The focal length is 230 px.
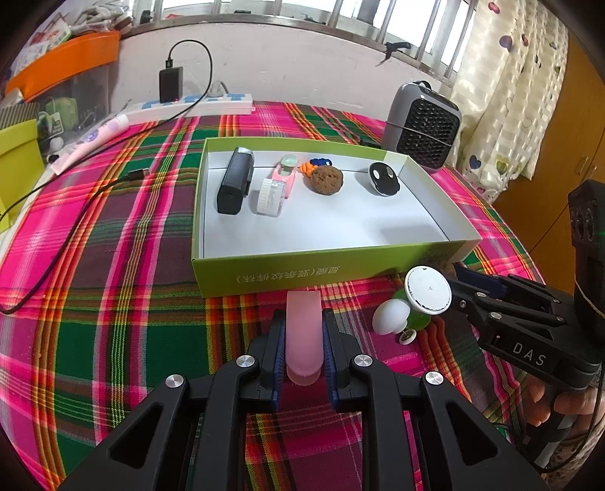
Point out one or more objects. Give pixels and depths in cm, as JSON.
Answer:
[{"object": "white cap", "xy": [270, 198], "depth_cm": 16.5}, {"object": "green box", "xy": [303, 270], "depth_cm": 12.8}, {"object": "black disc", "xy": [384, 178], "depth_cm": 23.0}, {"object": "power strip", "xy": [200, 107], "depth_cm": 30.4}]

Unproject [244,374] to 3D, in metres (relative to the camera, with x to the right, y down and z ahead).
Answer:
(-0.020, 0.040, 0.071)

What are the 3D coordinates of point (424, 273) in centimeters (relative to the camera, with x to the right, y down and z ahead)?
(7.7, 1.0, 13.2)

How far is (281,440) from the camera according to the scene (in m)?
0.087

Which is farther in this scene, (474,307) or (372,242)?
(372,242)

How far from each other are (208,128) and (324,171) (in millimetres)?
203

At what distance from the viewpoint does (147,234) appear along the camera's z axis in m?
0.145

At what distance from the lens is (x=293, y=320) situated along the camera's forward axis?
4.23 inches

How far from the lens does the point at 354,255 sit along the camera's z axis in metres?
0.129

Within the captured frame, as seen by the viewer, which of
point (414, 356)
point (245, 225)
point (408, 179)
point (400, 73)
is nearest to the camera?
point (414, 356)

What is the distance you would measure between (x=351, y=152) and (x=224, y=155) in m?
0.135

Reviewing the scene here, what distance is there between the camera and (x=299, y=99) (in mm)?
488

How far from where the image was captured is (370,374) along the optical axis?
2.77 inches

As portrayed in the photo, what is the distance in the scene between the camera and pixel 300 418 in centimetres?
9.6

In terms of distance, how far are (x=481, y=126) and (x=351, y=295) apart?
78.7cm

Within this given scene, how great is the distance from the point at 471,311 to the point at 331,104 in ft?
1.934

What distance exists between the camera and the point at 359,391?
6.8cm

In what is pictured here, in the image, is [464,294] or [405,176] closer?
[464,294]
